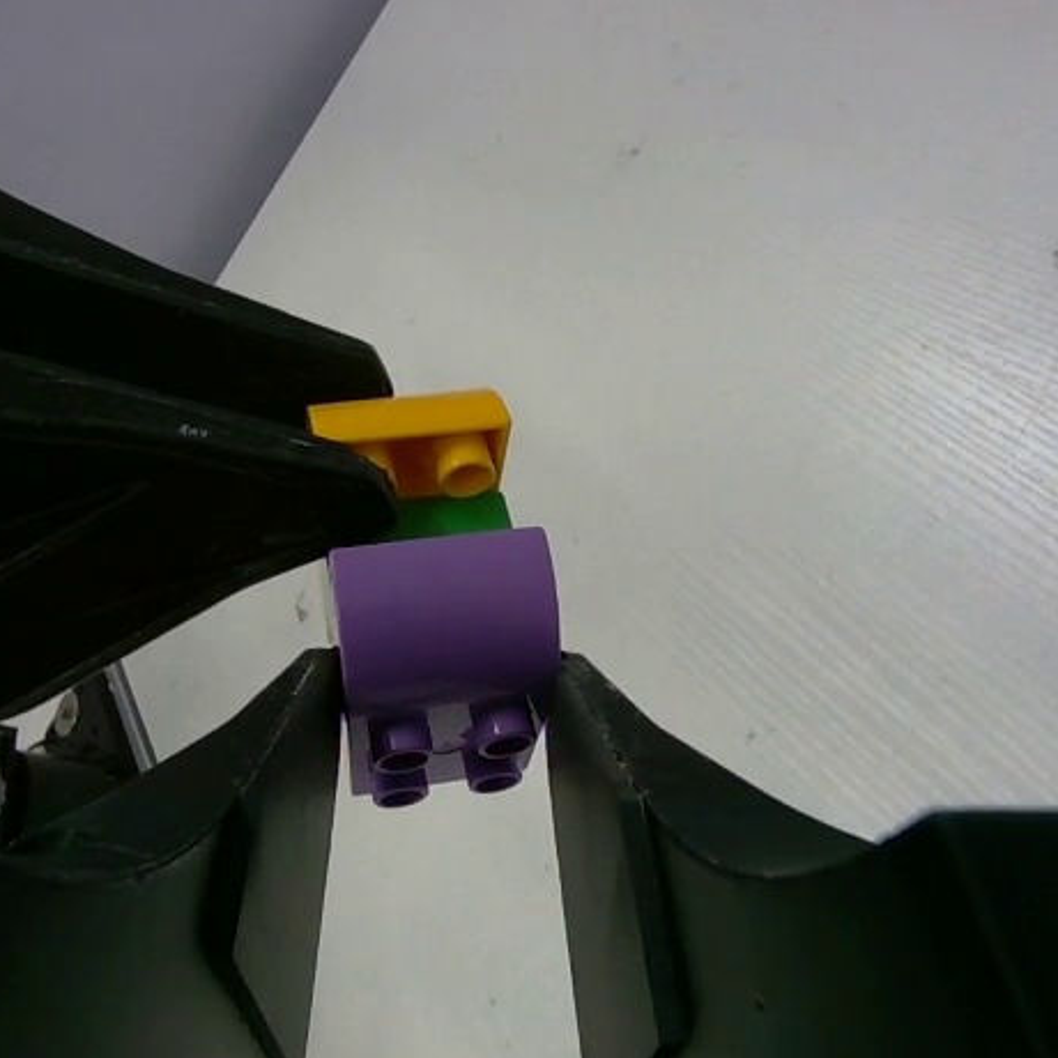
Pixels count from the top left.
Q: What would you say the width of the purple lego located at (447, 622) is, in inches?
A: 1.2
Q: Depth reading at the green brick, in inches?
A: 5.9
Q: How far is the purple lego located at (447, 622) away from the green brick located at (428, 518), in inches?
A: 1.0
